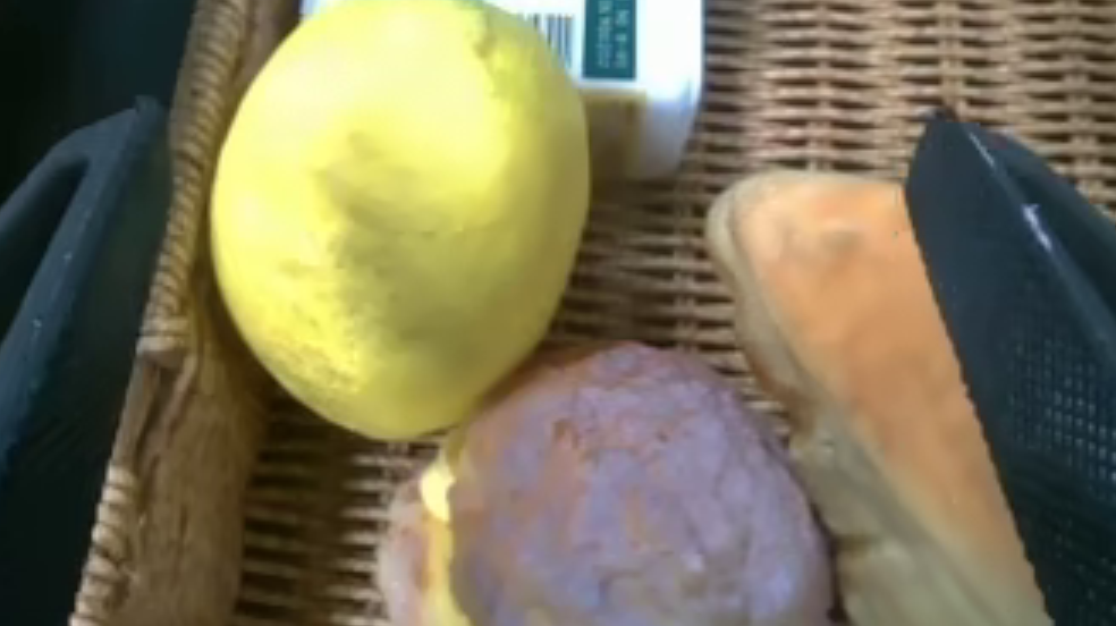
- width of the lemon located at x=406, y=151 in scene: 5.9 centimetres
